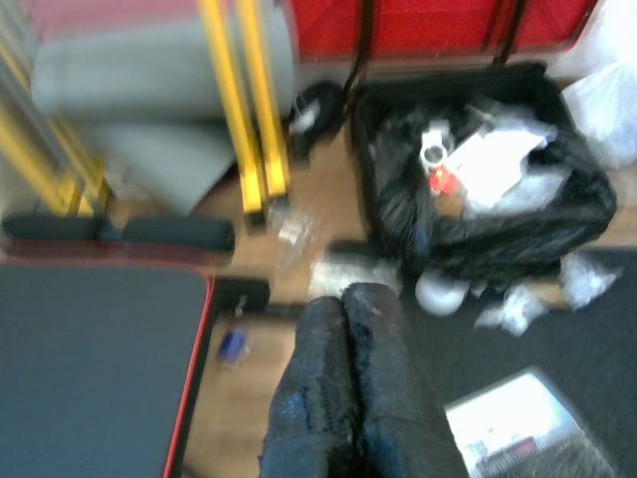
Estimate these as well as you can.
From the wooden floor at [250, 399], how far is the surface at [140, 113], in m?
0.697 meters
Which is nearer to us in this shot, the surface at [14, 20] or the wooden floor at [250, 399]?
the wooden floor at [250, 399]
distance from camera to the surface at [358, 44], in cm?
110.1 centimeters
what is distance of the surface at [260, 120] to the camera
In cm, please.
104.9 centimeters
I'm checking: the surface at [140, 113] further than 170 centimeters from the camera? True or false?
false
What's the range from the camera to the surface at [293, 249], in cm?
100.4 centimeters
